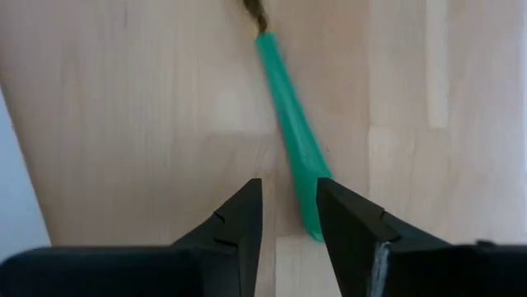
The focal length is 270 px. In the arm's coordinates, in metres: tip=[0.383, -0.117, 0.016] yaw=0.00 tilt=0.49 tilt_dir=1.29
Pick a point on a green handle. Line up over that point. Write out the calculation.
Green handle: at (310, 168)
Where the gripper would land: (276, 191)
Error right in the picture ≈ 0.014 m
Error up in the picture ≈ 0.011 m
Picture right, in the arm's axes = (cos(yaw), sin(yaw)) = (cos(0.00), sin(0.00)) = (1.000, 0.000)
Picture up, in the arm's axes = (-sin(yaw), cos(yaw)) = (0.000, 1.000)
Move = error right × picture right + error up × picture up = 0.014 × (1.000, 0.000) + 0.011 × (0.000, 1.000) = (0.014, 0.011) m
Goal = tip + move = (0.383, -0.117) + (0.014, 0.011) = (0.397, -0.106) m
Length of the move = √(0.014² + 0.011²) = 0.018 m
Lined up before the move (within 0.02 m)? 0.018 < 0.02, so yes
